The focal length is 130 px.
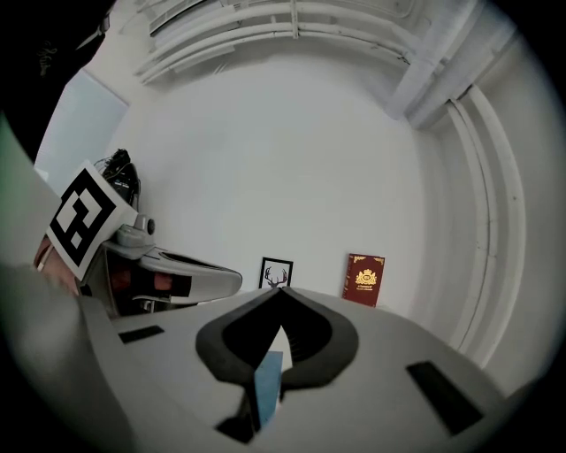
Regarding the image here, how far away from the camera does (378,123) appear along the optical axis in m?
0.646

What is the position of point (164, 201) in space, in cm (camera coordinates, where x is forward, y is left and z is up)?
(76.0, 85.4, 16.4)

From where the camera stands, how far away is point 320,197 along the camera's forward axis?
25.57 inches

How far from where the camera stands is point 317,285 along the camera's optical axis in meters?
0.610

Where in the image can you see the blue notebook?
(267, 381)

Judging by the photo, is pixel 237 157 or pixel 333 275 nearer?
pixel 333 275

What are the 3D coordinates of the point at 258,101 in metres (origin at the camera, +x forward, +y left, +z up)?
(0.750, 0.185, 0.883)

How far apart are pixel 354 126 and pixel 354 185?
41.2cm

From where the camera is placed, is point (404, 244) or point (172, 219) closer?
point (404, 244)

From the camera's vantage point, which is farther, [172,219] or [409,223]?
[172,219]

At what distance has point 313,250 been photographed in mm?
630

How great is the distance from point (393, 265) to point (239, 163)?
102.0cm

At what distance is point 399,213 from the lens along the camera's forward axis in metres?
0.592

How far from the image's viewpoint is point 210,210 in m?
0.708

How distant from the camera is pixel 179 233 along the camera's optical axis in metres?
0.721

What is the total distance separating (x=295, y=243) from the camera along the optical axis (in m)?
0.643

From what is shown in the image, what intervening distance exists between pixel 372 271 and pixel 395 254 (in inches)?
7.26

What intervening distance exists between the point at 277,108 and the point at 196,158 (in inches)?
25.09
